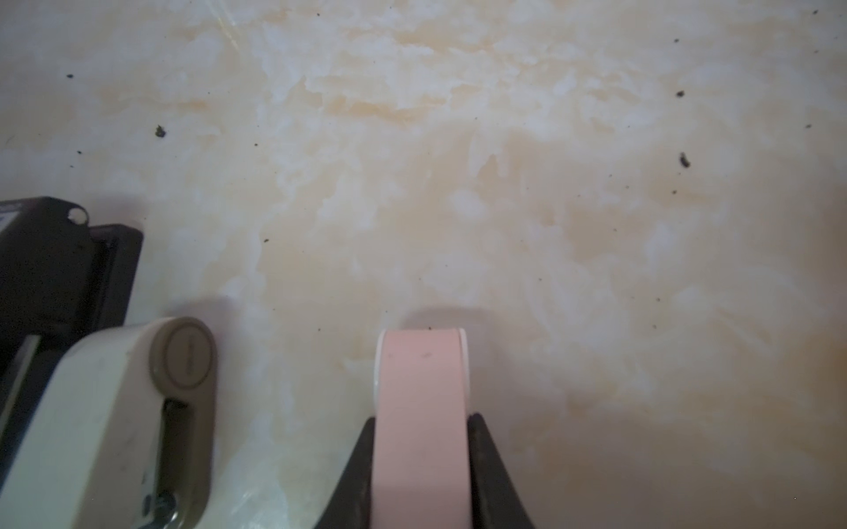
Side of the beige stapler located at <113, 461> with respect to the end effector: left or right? left
